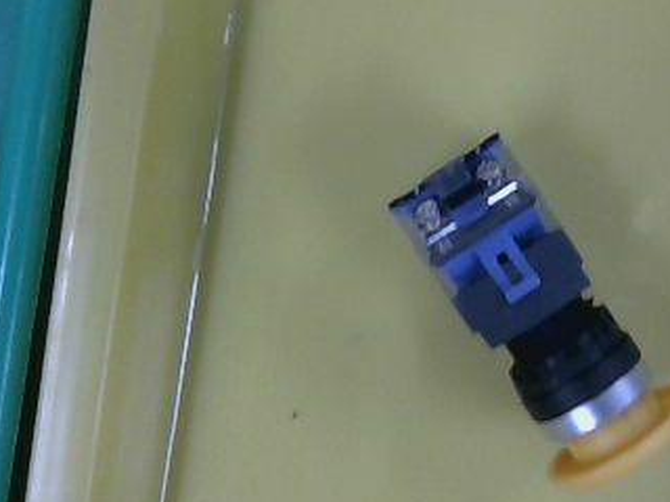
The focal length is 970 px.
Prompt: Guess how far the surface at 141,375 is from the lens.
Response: Approximately 23.3 centimeters.

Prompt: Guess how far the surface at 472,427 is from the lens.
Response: Approximately 24.7 centimeters.

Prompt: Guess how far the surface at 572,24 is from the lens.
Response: Approximately 23.4 centimeters.

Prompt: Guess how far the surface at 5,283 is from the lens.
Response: Approximately 22.7 centimeters.

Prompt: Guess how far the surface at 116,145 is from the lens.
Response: Approximately 21.7 centimeters.

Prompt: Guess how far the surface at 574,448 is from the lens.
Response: Approximately 21.7 centimeters.

